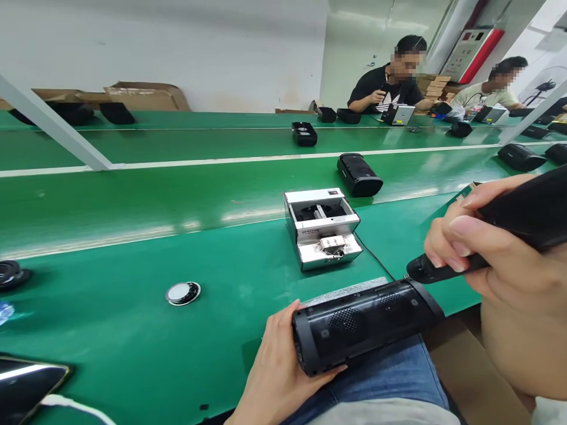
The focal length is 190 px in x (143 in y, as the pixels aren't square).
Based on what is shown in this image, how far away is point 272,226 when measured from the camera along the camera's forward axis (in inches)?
20.41

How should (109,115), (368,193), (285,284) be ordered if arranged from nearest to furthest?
(285,284), (368,193), (109,115)

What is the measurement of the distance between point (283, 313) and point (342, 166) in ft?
1.946

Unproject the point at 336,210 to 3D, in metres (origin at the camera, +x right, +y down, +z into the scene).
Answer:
(0.120, -0.006, 0.405)

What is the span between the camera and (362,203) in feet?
1.949

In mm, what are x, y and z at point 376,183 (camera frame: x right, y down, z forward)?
(290, -121, 534)

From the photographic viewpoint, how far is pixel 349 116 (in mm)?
1163

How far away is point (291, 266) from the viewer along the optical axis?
1.387ft

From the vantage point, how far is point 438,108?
1.014 meters

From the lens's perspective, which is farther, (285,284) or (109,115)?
(109,115)

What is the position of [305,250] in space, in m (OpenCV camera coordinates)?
(0.044, 0.100, 0.365)

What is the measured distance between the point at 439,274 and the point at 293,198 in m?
0.295

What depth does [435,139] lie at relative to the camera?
4.025 feet

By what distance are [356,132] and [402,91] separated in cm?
67.7

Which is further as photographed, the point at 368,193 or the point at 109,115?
the point at 109,115

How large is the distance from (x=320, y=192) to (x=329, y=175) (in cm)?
33.5

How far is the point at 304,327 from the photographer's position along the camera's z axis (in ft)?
0.834

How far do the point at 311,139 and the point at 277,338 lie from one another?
93.5 cm

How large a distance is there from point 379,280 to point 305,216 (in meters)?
0.253

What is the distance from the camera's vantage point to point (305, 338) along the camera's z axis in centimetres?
24.2

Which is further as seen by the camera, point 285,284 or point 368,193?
point 368,193

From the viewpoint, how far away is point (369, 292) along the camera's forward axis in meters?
0.290

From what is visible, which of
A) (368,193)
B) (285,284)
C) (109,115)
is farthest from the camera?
(109,115)
